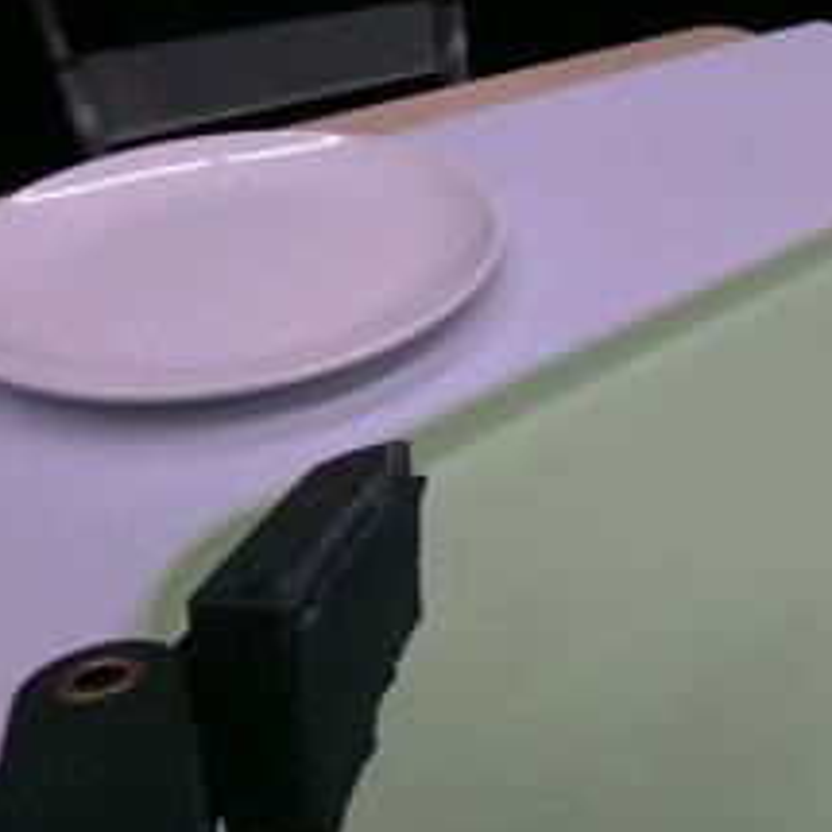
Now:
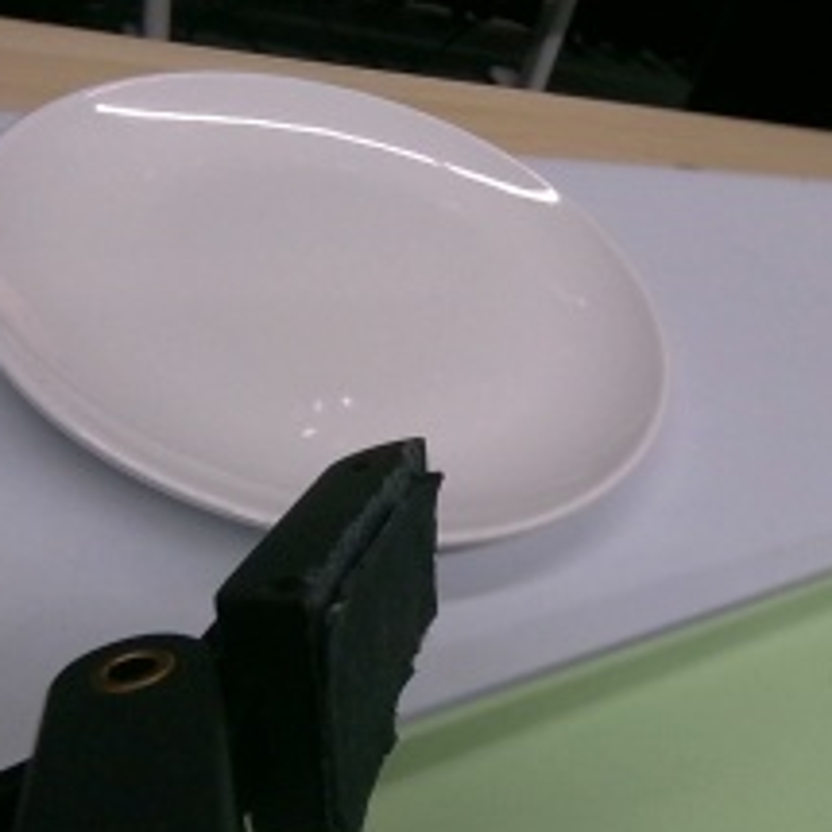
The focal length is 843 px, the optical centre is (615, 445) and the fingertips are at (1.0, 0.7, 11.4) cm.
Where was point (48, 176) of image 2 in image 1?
out of view
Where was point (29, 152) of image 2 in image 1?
out of view
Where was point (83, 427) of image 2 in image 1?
[82, 385]
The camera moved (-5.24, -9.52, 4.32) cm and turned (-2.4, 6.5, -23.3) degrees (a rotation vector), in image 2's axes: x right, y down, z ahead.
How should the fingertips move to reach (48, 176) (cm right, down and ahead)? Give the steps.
Same point in image 1: out of view, so can't triangulate
Depth by eye ~ 24.6 cm
Right of the camera ~ -16.8 cm
Down from the camera ~ -8.0 cm
From the fingertips = (right, down, depth) - fingertips = (-16.8, -8.0, 24.6) - (1.0, 0.7, 11.4) = (-17.8, -8.7, 13.2) cm
Between the fingers? no
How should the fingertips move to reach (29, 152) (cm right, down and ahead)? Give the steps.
Same point in image 1: out of view, so can't triangulate
Depth by eye ~ 24.1 cm
Right of the camera ~ -17.0 cm
Down from the camera ~ -8.5 cm
From the fingertips = (right, down, depth) - fingertips = (-17.0, -8.5, 24.1) - (1.0, 0.7, 11.4) = (-18.0, -9.2, 12.7) cm
Between the fingers? no
